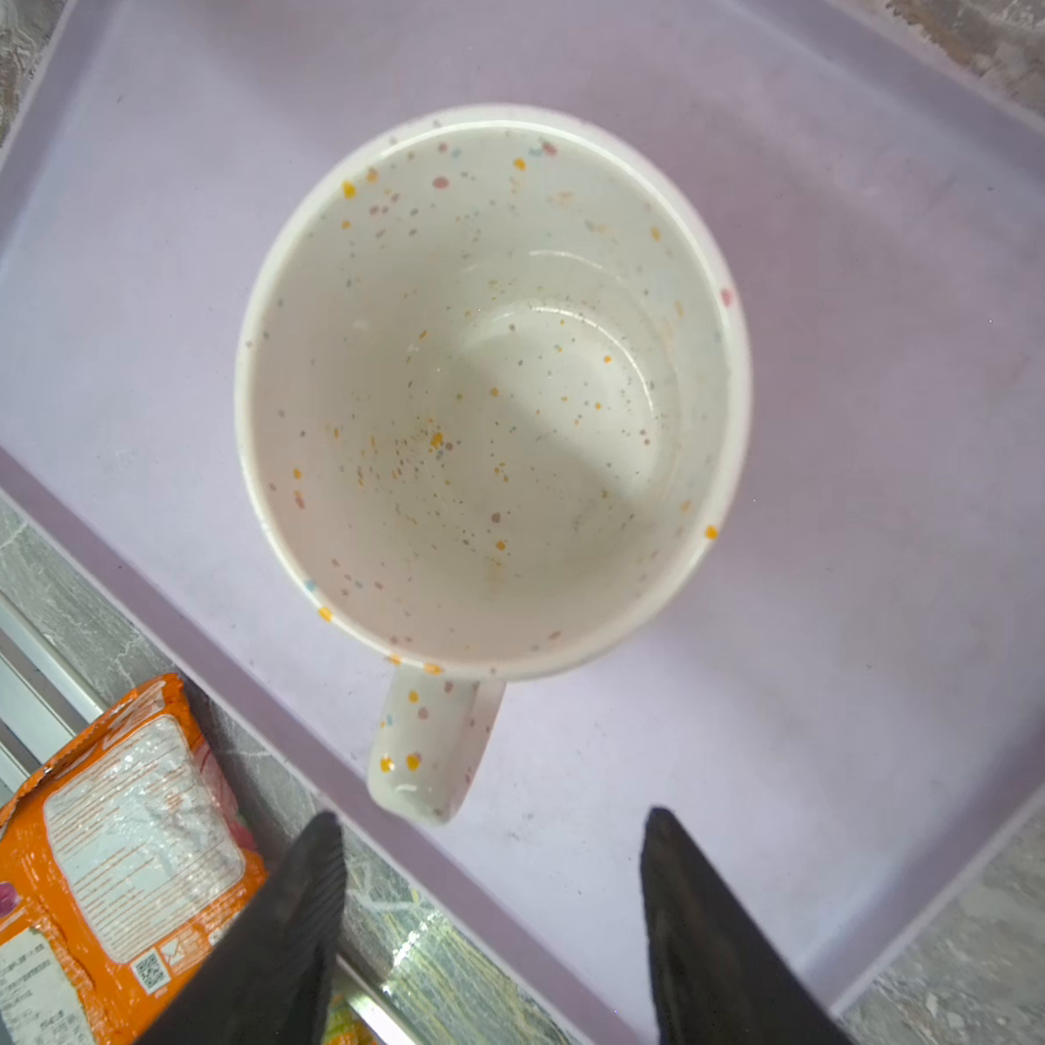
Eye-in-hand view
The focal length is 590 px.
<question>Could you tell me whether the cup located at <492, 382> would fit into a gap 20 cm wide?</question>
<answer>Yes</answer>
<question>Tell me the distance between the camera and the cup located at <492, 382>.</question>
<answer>17.7 cm</answer>
